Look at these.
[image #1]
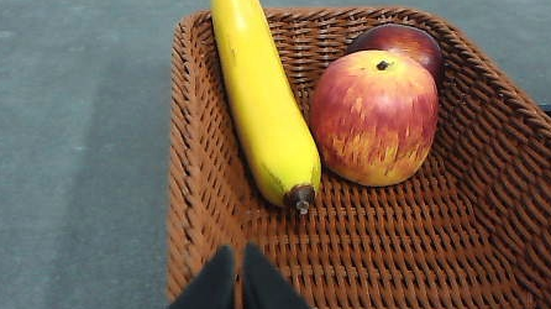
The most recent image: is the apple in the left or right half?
Right

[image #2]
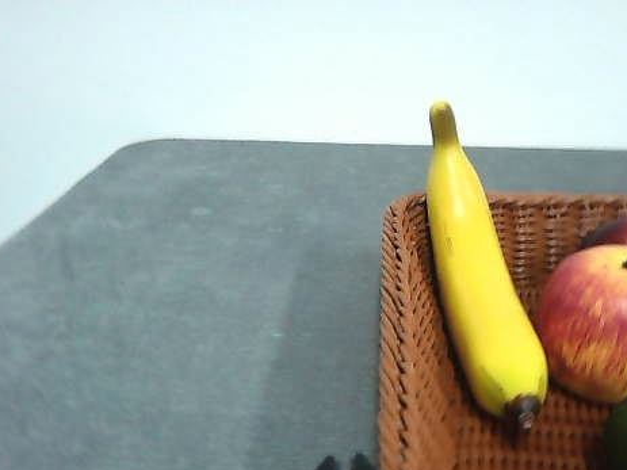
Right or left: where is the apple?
Right

